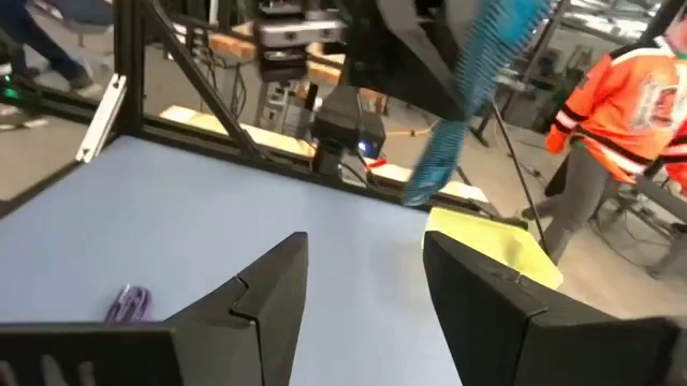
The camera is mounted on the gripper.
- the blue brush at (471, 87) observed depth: 142 mm
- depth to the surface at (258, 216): 519 mm
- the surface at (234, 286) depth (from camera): 69 mm
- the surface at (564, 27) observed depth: 4041 mm
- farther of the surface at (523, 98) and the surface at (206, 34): the surface at (523, 98)
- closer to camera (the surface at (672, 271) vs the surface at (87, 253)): the surface at (87, 253)
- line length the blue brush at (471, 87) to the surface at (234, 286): 121 mm
